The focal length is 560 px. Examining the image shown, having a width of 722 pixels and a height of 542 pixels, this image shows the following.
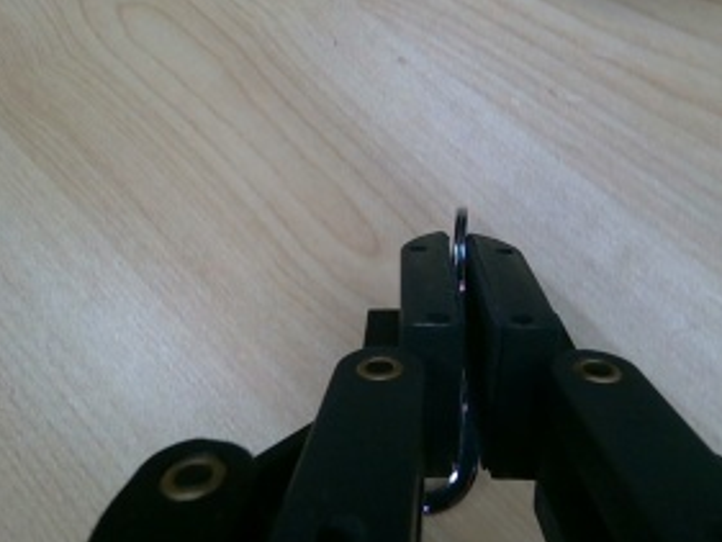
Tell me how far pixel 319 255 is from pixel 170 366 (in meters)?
0.04

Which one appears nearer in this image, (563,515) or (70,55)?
(563,515)

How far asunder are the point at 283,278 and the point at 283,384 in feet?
0.08

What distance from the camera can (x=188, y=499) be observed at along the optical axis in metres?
0.06

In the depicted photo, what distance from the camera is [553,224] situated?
12.8 centimetres

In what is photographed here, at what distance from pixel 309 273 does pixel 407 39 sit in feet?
0.22

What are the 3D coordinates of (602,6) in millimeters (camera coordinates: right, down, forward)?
(64, -70, 141)

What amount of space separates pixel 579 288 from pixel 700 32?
77mm

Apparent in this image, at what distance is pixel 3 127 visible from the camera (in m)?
0.15

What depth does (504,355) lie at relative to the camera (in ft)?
0.24

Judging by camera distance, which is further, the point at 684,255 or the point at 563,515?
the point at 684,255

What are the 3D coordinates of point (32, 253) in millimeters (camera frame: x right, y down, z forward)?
(-80, -4, 143)

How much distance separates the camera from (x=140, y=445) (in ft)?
0.42

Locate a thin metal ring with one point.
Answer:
(458, 237)

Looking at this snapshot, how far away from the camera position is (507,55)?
141mm

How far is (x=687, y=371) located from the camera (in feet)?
0.38

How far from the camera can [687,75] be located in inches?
5.25

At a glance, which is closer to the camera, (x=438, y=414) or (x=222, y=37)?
(x=438, y=414)
